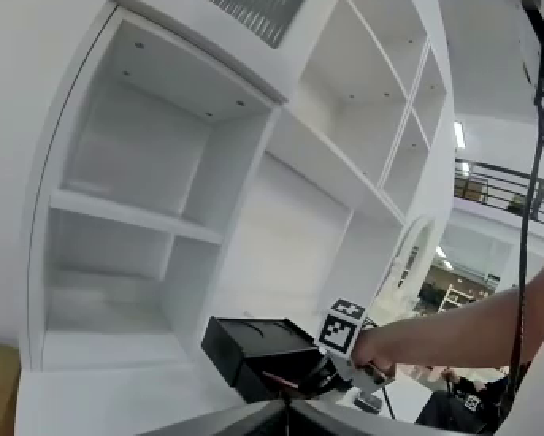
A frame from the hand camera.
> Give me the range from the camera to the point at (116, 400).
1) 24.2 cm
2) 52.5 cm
1
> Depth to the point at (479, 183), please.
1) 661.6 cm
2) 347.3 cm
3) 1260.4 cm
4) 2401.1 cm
2
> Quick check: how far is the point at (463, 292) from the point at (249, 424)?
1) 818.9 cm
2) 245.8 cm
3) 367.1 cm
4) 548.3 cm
4
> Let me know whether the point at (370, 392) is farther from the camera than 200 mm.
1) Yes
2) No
1
